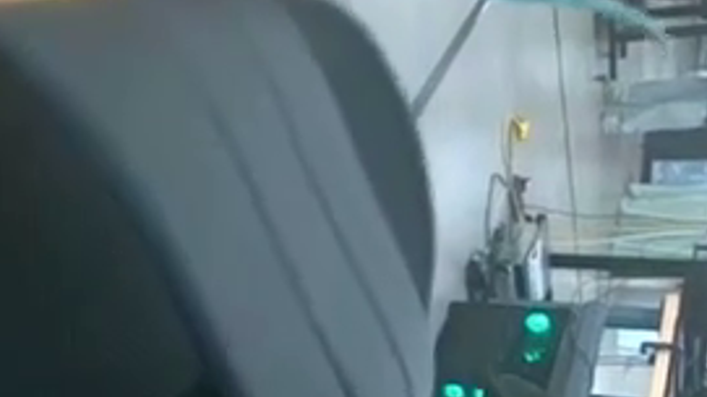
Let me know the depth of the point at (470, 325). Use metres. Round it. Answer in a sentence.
The distance from the camera to the point at (470, 325) is 3.6 metres.
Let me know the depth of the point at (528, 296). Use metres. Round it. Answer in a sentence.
The point at (528, 296) sits 3.9 metres from the camera.
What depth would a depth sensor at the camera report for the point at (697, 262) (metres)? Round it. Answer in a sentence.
The camera sees the point at (697, 262) at a depth of 3.7 metres.
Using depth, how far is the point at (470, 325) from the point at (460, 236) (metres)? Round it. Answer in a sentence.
The 3D distance between the point at (470, 325) and the point at (460, 236) comes to 0.4 metres.
